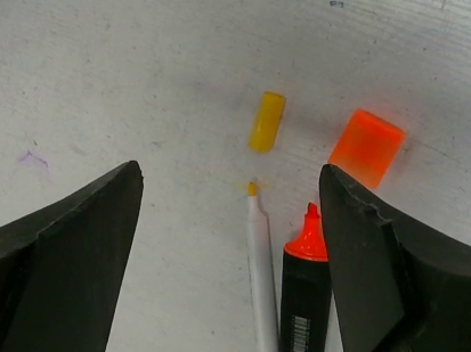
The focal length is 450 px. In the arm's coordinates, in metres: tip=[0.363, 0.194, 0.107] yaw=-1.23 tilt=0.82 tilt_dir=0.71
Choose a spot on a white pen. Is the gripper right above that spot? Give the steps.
White pen: pixel (259, 227)
Going straight down, the gripper lands at: (299, 135)
Error right in the image ≈ -0.022 m
Error up in the image ≈ -0.052 m
Image right, in the arm's axes = (cos(yaw), sin(yaw)) = (cos(-1.23), sin(-1.23)) = (0.334, -0.942)
Image up, in the arm's axes = (-sin(yaw), cos(yaw)) = (0.942, 0.334)
Move = error right × image right + error up × image up = -0.022 × (0.334, -0.942) + (-0.052) × (0.942, 0.334) = (-0.056, 0.003) m
Goal = tip + move = (0.363, 0.194) + (-0.056, 0.003) = (0.307, 0.197) m
Length of the move = √((-0.056)² + 0.003²) = 0.056 m
Lined up (within 0.02 m)? 0.056 ≥ 0.02, so no
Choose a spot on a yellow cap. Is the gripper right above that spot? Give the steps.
Yellow cap: pixel (271, 107)
Going straight down, the gripper lands at: (299, 135)
Error right in the image ≈ -0.014 m
Error up in the image ≈ 0.015 m
Image right, in the arm's axes = (cos(yaw), sin(yaw)) = (cos(-1.23), sin(-1.23)) = (0.334, -0.942)
Image up, in the arm's axes = (-sin(yaw), cos(yaw)) = (0.942, 0.334)
Move = error right × image right + error up × image up = -0.014 × (0.334, -0.942) + 0.015 × (0.942, 0.334) = (0.009, 0.018) m
Goal = tip + move = (0.363, 0.194) + (0.009, 0.018) = (0.372, 0.212) m
Length of the move = √(0.009² + 0.018²) = 0.02012 m
Lined up (within 0.02 m)? 0.02012 ≥ 0.02, so no
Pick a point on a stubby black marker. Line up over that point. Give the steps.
Stubby black marker: pixel (307, 278)
Going straight down, the gripper lands at: (299, 135)
Error right in the image ≈ 0.009 m
Error up in the image ≈ -0.071 m
Image right, in the arm's axes = (cos(yaw), sin(yaw)) = (cos(-1.23), sin(-1.23)) = (0.334, -0.942)
Image up, in the arm's axes = (-sin(yaw), cos(yaw)) = (0.942, 0.334)
Move = error right × image right + error up × image up = 0.009 × (0.334, -0.942) + (-0.071) × (0.942, 0.334) = (-0.064, -0.032) m
Goal = tip + move = (0.363, 0.194) + (-0.064, -0.032) = (0.299, 0.162) m
Length of the move = √((-0.064)² + (-0.032)²) = 0.072 m
Lined up before moving (within 0.02 m)? 0.072 ≥ 0.02, so no
